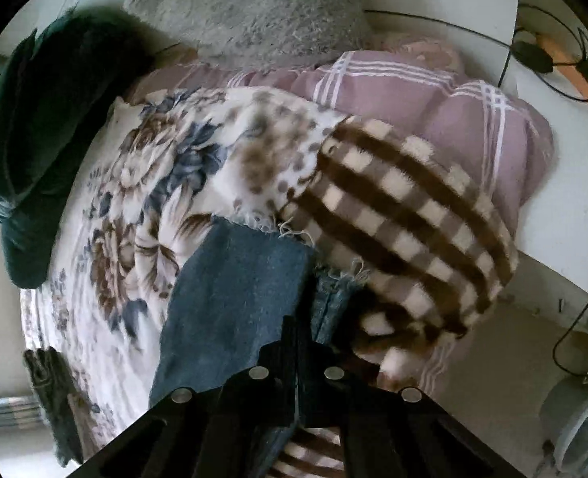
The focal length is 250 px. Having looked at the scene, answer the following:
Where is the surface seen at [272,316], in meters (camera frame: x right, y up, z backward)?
(-0.011, -0.039, -0.122)

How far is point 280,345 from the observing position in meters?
0.091

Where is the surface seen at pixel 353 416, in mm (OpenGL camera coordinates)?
(16, -46, -52)

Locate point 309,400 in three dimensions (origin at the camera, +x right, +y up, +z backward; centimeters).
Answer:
(0.5, -4.9, -6.4)

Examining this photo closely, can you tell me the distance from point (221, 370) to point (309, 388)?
0.078 metres

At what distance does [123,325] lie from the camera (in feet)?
0.718

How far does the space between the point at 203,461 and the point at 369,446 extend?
0.040 metres

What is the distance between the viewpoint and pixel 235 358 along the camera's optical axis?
0.125 metres

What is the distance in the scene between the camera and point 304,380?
0.234ft

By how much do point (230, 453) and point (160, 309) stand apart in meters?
0.185

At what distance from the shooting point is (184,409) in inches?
2.10

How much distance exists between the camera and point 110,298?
0.772 ft

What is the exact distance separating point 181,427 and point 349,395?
1.94 inches

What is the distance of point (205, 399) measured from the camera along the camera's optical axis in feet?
0.202

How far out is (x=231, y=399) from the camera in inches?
2.31

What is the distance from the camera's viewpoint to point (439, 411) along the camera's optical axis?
0.160ft
